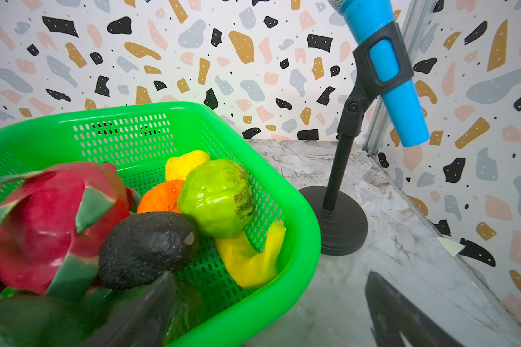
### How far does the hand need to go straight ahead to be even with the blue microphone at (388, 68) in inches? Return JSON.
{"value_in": 5}

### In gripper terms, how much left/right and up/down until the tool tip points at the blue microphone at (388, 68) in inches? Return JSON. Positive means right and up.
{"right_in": 4, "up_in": 3}

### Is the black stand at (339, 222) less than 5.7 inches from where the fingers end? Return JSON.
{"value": false}

